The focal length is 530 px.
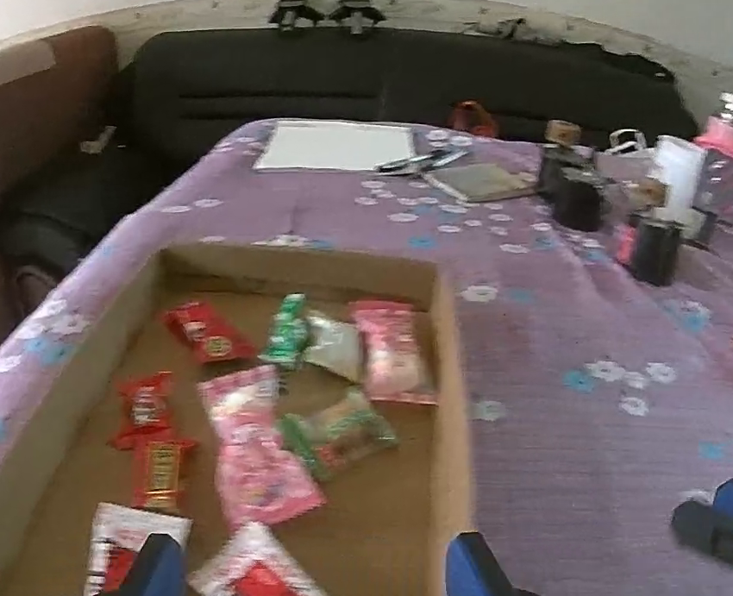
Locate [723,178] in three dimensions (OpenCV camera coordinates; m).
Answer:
(0.401, -0.155, 0.493)

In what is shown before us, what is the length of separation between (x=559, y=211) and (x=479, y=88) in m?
1.10

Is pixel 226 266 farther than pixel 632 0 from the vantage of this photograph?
No

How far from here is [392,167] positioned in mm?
601

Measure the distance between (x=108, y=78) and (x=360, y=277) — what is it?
1664 mm

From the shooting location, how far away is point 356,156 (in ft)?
2.12

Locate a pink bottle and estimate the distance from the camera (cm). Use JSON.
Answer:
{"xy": [729, 141], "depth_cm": 57.0}

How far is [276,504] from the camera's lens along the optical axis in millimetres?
213

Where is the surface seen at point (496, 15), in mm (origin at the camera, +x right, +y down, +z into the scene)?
(440, -952, 1560)

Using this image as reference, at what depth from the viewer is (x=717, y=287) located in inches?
17.76

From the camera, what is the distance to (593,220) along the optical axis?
52.4cm

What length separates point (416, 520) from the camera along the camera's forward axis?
8.93 inches

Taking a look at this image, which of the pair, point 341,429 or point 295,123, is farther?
point 295,123

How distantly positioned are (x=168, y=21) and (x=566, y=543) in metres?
1.94

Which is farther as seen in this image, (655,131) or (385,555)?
(655,131)

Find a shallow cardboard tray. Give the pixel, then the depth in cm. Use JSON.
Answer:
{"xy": [448, 443], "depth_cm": 24.7}

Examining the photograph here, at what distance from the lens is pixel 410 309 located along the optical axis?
361 mm

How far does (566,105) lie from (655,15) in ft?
1.92

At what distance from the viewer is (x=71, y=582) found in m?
0.18

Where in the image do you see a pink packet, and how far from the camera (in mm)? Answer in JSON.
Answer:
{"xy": [254, 448], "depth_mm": 234}
